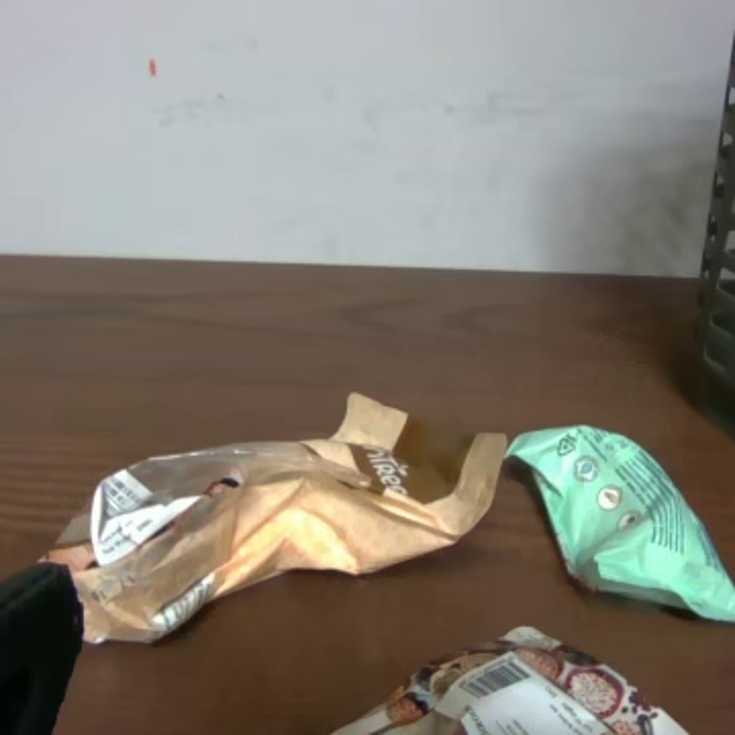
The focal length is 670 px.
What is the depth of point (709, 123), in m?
0.55
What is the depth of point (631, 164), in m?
0.57
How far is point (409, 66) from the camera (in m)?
0.53
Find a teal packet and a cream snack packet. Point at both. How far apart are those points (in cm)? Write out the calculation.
Teal packet: at (635, 542), depth ≈ 27.5 cm
Cream snack packet: at (221, 517), depth ≈ 26.9 cm
Difference across the image ≈ 17.1 cm
Depth difference = 27.5 - 26.9 = 0.6 cm
Total distance = sqrt(difference across the image^2 + depth difference^2) = sqrt(17.1^2 + 0.6^2) = 17.1 cm
